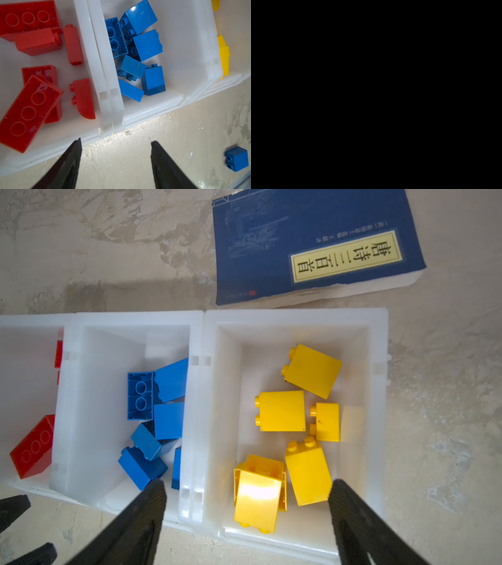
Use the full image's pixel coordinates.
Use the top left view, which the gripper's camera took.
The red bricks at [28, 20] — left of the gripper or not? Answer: Yes
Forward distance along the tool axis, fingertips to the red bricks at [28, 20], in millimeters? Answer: 92 mm
